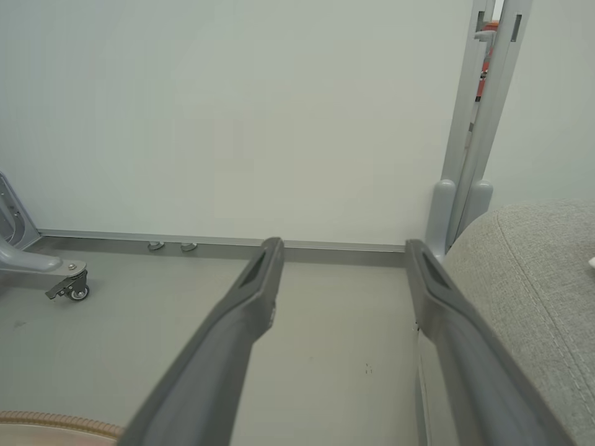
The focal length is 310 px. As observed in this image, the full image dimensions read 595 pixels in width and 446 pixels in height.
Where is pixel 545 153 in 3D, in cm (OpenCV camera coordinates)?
(41.8, -11.7, 46.0)

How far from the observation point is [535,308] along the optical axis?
181mm

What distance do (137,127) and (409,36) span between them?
1.614 feet

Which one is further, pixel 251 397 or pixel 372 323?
pixel 372 323

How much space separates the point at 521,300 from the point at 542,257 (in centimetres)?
4.0

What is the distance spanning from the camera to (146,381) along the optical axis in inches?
19.92

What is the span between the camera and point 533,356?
0.16 meters

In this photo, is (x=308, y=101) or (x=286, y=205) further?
(x=286, y=205)

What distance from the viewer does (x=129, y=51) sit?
0.51 m

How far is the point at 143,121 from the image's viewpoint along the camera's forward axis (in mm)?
576

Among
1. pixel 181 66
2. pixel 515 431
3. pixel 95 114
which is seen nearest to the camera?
pixel 515 431

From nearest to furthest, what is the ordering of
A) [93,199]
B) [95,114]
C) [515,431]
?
[515,431] → [95,114] → [93,199]

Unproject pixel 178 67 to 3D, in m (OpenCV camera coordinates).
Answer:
(-0.192, -0.254, 0.513)

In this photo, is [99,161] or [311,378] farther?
[99,161]

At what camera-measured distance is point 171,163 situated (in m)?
0.62

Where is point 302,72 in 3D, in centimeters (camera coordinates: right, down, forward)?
(1.0, -23.8, 47.9)

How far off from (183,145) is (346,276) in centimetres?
41.7

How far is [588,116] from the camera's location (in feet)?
1.36

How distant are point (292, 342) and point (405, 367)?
0.19 metres

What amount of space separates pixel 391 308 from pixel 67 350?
59.2 cm

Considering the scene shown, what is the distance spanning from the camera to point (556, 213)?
0.774 ft

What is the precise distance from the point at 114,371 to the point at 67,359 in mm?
100

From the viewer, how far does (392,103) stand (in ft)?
1.56
